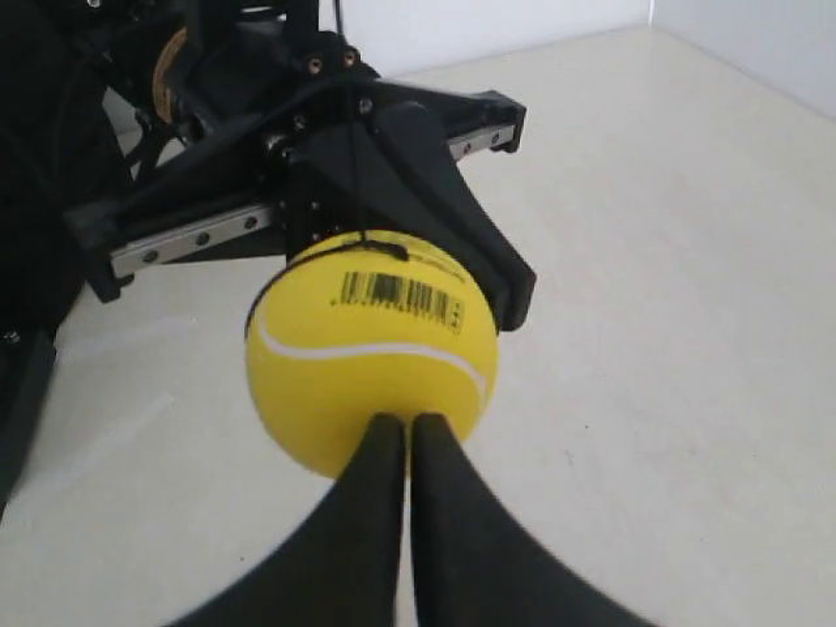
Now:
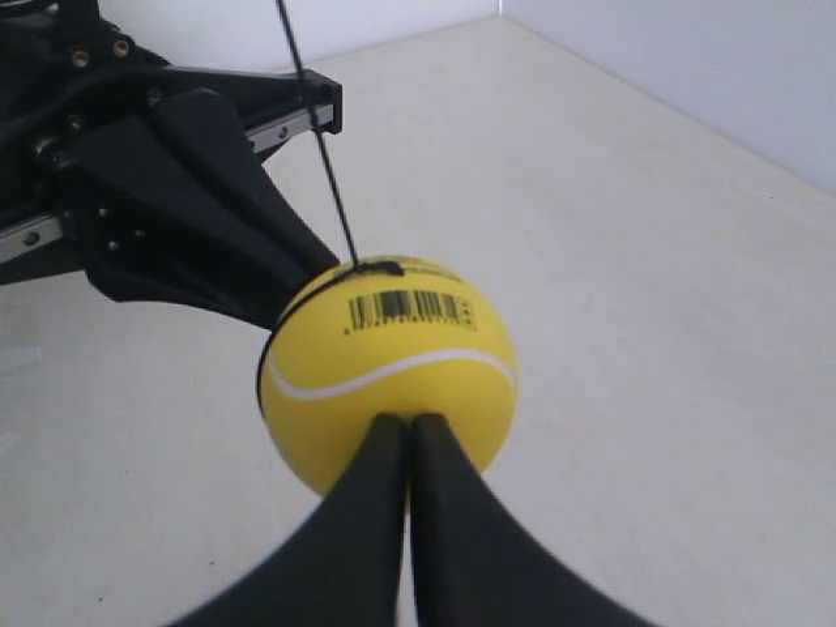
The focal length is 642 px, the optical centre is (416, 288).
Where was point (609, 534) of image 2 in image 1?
[758, 576]
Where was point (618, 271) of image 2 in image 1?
[776, 298]
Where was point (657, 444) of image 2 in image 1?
[816, 488]
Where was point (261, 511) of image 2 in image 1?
hidden
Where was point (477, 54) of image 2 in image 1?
[624, 62]
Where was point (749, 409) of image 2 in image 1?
out of view
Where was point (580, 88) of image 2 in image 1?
[737, 102]
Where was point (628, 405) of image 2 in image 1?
[785, 443]
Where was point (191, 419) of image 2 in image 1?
hidden
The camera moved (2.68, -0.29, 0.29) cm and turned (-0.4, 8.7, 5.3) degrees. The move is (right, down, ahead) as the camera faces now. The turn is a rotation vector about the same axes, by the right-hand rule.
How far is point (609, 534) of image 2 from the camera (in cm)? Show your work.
In image 1: (758, 576)
Lens distortion: small
Without the rotation = (758, 576) rotated by (0.4, -8.7, -5.3) degrees = (663, 525)
Parallax in x = 663 - 609 = 54 px
Pixels from centre = 663 - 416 = 247 px
Depth = (focal length * move right - pixels from centre * move ahead) / parallax = (642 * 2.68 - 247 * 0.29) / 54 = (1720.56 - 71.63) / 54 = 1648.93 / 54 = 30.5 cm
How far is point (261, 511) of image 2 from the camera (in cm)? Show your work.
In image 1: hidden, so can't triangulate
Estimated depth ~ 33.4 cm
